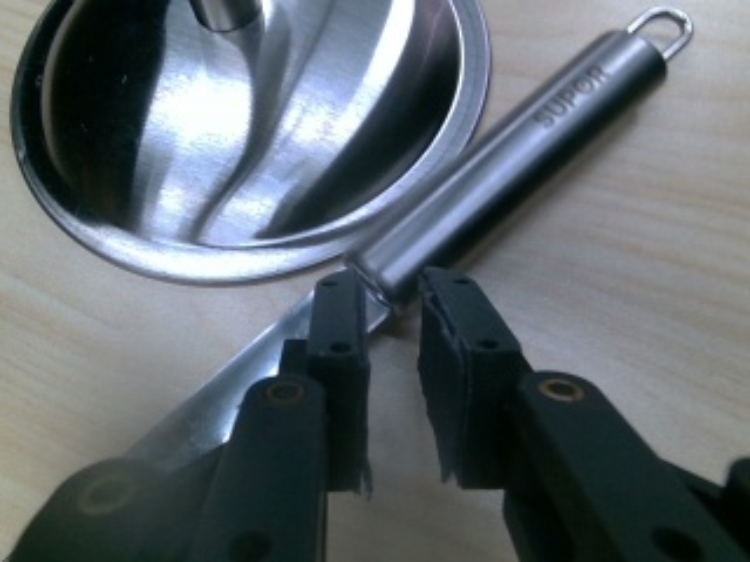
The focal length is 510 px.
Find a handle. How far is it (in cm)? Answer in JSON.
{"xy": [469, 195], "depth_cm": 12.4}
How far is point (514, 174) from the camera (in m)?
0.125
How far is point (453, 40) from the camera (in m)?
0.149
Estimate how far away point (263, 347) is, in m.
0.105
